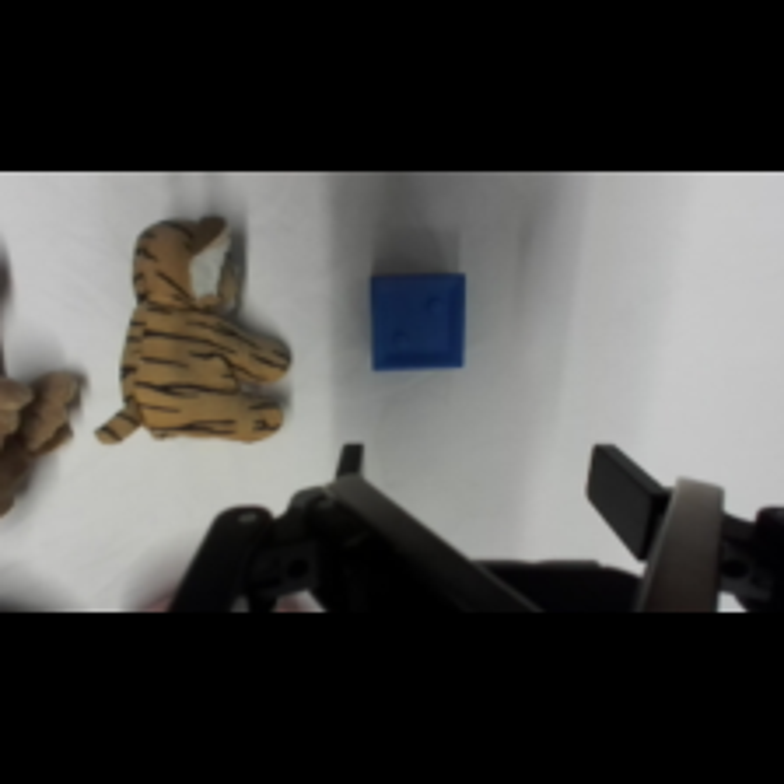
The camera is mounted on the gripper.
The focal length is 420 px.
With x increasing rightward in the image, would sorting the list [the blue cube at (418, 320), the brown toy animal at (33, 421)] by descending x leave it unchanged?
yes
Stitching this image onto the left end of a panorama, would the brown toy animal at (33, 421) sit nearer the stitch line than the far edge?
no
Suppose the tiger-striped soft toy at (187, 372) is dragged straight away from the blue cube at (418, 320). Which way does it move in the camera's view, left or right?
left
Rotate the picture 90 degrees clockwise: which edge, top or bottom, is the tiger-striped soft toy at (187, 372) now closer to?
top
